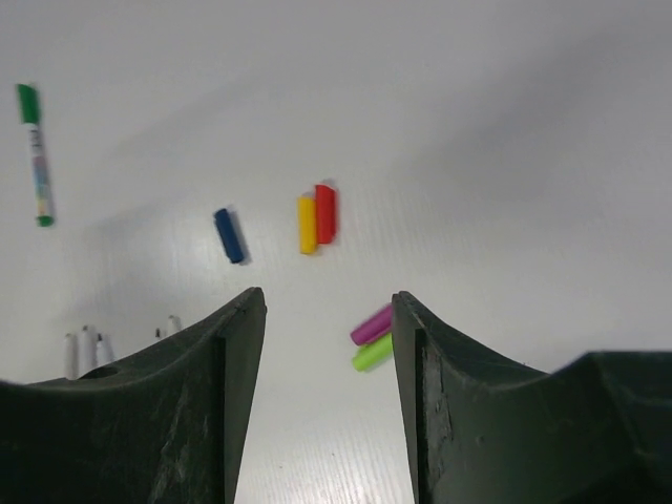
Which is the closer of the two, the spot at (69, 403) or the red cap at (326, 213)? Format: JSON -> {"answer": "spot at (69, 403)"}
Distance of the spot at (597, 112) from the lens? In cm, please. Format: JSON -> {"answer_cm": 25.6}
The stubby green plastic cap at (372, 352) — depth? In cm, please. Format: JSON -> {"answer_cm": 26.9}
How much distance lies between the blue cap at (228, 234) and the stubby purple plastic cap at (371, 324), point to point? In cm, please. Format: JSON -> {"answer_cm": 12.7}
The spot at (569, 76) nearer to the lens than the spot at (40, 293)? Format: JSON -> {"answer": true}
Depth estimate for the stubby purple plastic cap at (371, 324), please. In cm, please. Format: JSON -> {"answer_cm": 27.0}
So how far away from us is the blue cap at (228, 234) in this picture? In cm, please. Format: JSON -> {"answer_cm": 30.9}
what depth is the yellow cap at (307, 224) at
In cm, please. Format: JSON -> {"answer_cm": 29.1}
